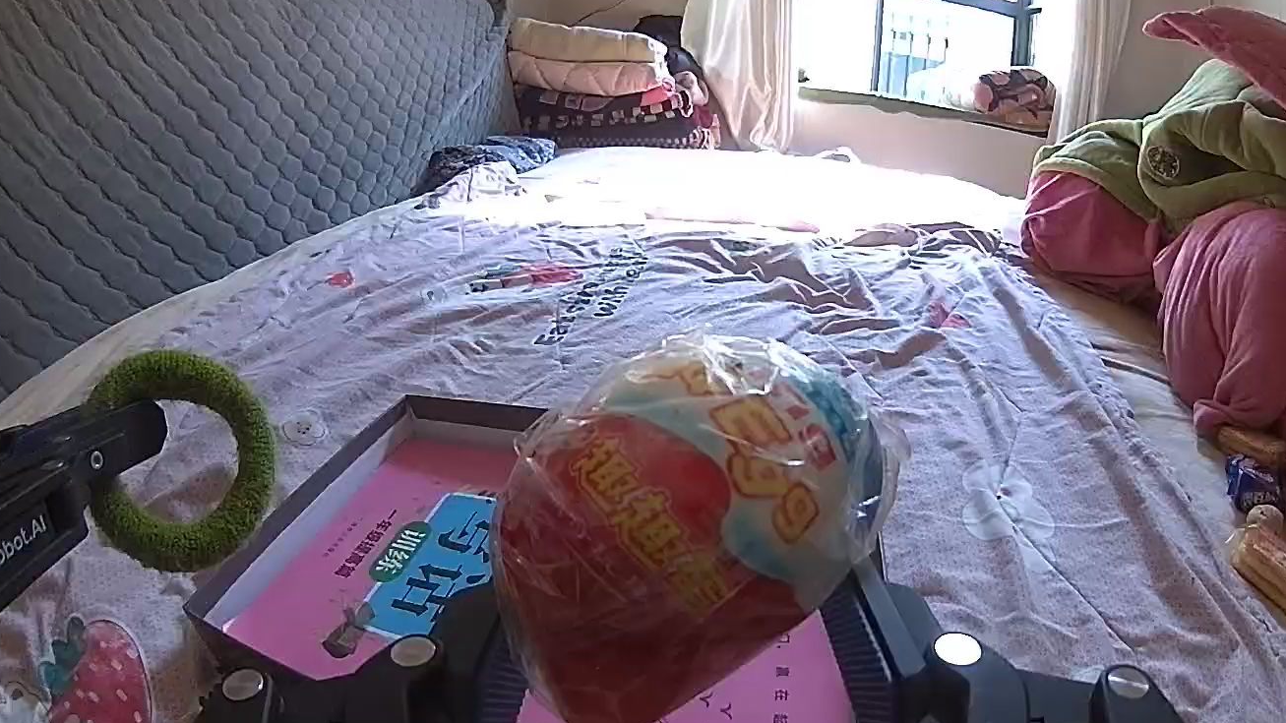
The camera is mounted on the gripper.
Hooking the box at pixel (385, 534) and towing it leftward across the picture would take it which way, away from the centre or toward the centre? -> Away from the centre.
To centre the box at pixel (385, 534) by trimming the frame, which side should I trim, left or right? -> Right.
